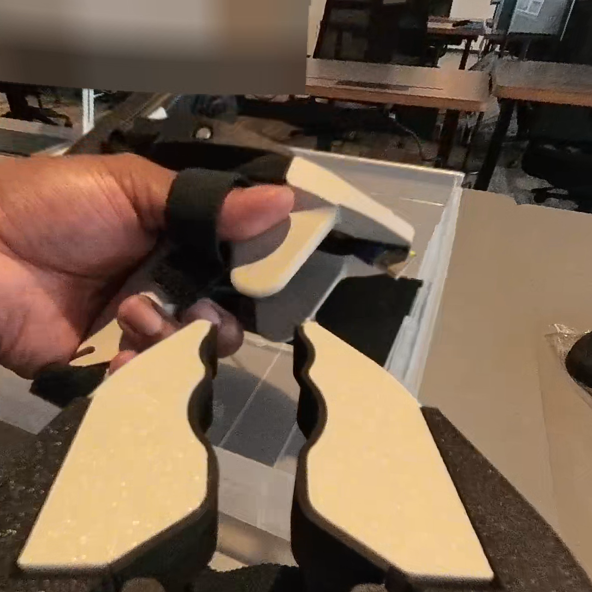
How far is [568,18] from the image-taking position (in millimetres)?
2239

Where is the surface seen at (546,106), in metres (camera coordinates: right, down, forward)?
(0.779, -0.575, 1.581)

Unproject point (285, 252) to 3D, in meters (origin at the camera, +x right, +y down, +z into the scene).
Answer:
(-0.005, -0.015, 0.171)

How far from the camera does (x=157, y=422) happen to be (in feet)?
0.273

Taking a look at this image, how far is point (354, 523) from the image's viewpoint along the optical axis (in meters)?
0.067

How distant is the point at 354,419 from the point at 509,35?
2634 mm

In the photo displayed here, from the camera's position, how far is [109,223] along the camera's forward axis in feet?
0.536

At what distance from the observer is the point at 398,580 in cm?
6.0

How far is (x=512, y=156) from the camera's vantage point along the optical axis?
12.274 ft

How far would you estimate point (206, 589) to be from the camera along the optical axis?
177 millimetres

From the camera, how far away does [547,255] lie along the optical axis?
50.9 cm

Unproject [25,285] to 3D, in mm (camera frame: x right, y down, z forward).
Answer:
(-102, -3, 158)

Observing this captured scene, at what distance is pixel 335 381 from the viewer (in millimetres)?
102

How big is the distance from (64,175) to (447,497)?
0.158 meters
